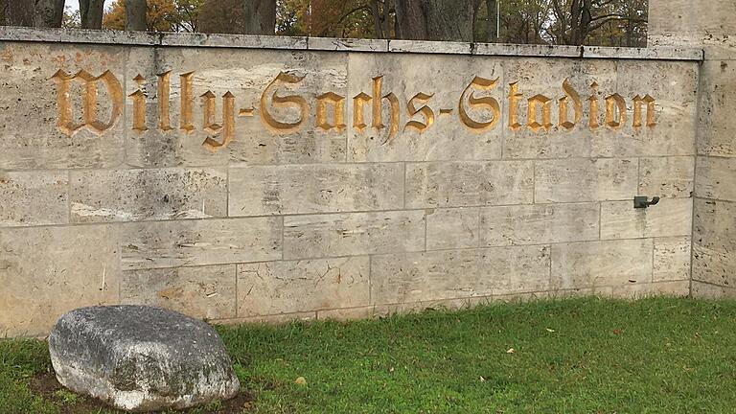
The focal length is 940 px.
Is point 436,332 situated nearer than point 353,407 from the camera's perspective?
No

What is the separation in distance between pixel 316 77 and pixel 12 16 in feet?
23.7

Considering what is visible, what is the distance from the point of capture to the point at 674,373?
5.84 meters

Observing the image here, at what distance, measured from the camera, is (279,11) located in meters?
37.1

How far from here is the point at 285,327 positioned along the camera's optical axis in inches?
263

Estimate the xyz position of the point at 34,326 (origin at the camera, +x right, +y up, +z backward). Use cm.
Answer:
(-216, -77, -608)

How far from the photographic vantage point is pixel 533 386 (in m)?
5.51

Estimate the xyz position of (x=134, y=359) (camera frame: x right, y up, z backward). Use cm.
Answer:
(-118, -77, -474)

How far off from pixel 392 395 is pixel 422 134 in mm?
2440

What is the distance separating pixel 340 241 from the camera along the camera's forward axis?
691cm

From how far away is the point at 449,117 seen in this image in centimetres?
717

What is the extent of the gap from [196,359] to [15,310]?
1794 millimetres

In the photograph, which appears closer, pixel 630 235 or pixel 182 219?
pixel 182 219

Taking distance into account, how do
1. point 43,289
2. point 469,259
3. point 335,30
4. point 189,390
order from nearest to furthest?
point 189,390
point 43,289
point 469,259
point 335,30

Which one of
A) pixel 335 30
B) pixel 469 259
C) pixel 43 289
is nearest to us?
pixel 43 289

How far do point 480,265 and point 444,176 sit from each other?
2.60 feet

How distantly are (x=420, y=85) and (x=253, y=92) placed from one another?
51.1 inches

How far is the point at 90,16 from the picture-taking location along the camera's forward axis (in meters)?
18.7

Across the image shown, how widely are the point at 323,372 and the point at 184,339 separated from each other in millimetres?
1082

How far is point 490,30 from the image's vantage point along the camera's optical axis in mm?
19000

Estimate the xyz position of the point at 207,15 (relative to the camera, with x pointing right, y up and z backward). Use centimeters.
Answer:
(-589, 702, -3438)

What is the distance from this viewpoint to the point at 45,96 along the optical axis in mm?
5969

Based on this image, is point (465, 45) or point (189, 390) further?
point (465, 45)
